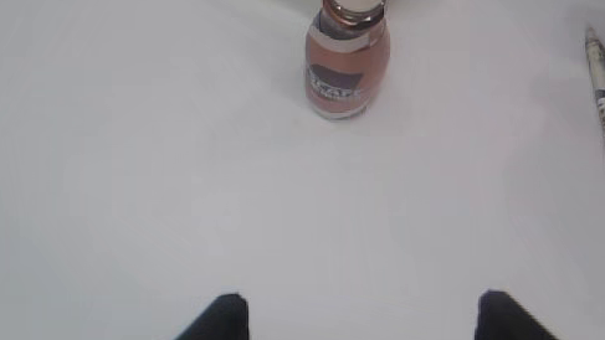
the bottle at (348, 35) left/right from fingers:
Left: 0.5 cm
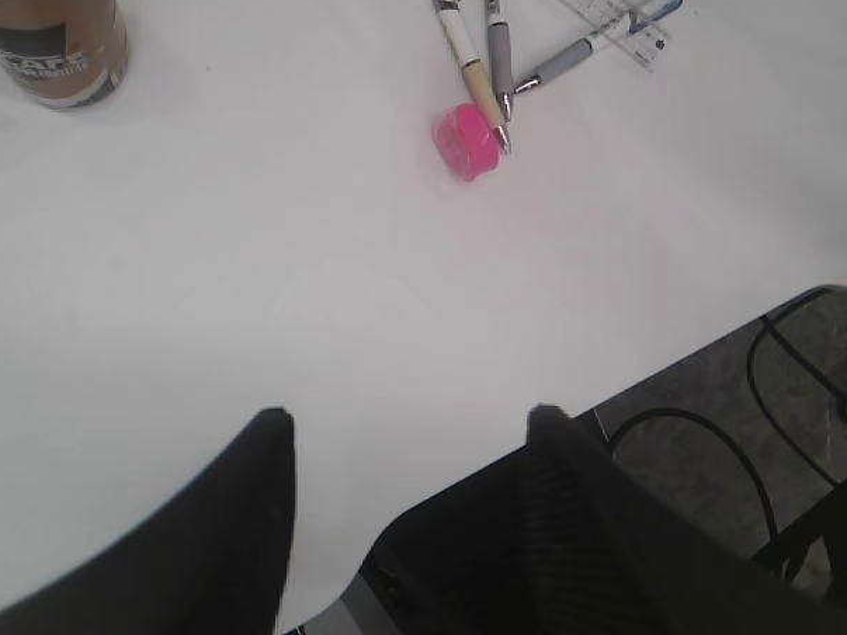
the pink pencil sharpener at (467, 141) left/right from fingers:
Right: 3.1 cm
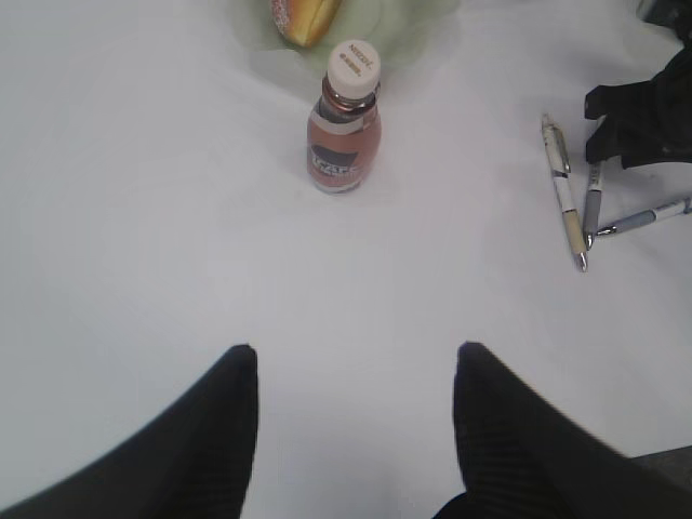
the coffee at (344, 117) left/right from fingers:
Left: 0.5 cm
